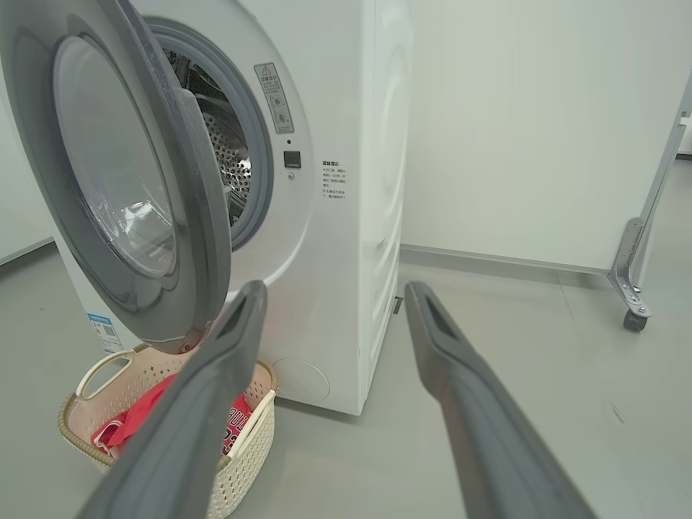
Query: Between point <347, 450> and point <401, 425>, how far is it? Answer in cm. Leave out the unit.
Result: 11.6
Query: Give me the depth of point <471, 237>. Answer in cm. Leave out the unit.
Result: 112.0
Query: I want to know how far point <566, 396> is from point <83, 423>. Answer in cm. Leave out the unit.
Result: 87.8
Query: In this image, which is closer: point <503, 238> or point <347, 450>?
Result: point <347, 450>
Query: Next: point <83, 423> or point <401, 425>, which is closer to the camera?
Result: point <83, 423>
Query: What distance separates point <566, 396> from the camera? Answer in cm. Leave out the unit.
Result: 70.8
